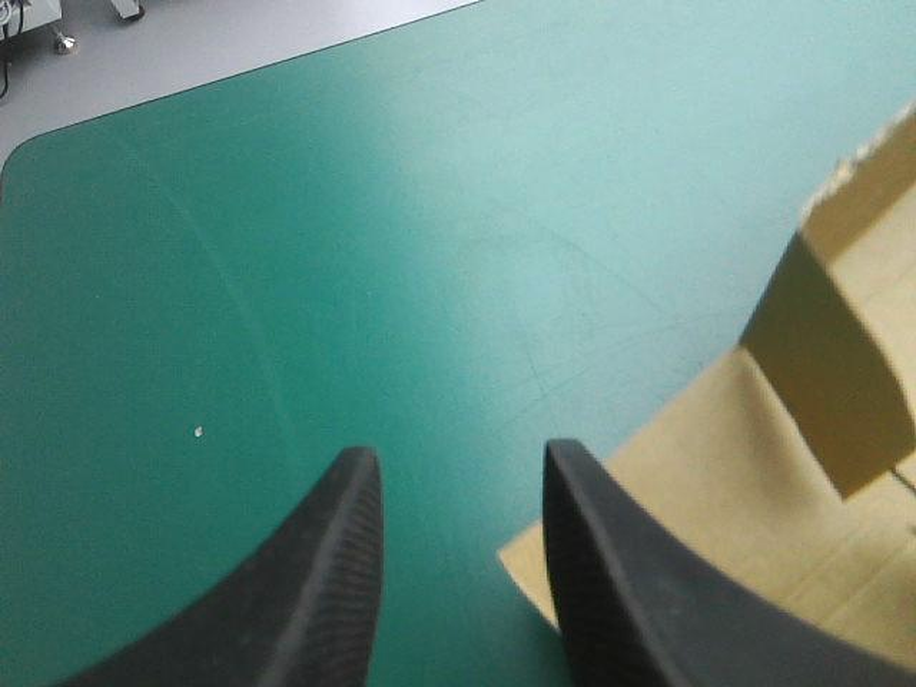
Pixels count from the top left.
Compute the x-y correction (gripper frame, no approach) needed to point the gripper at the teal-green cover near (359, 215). To line the gripper up with the teal-green cover near (359, 215) in its own frame, it should move 6.3 cm to the left and 4.4 cm down.
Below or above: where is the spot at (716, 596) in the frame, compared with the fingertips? In the frame, the spot at (716, 596) is below the fingertips.
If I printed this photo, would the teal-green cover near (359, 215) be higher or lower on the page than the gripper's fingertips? The teal-green cover near (359, 215) is higher in the photo.
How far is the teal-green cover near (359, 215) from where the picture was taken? Roughly 49.9 cm from the viewpoint.
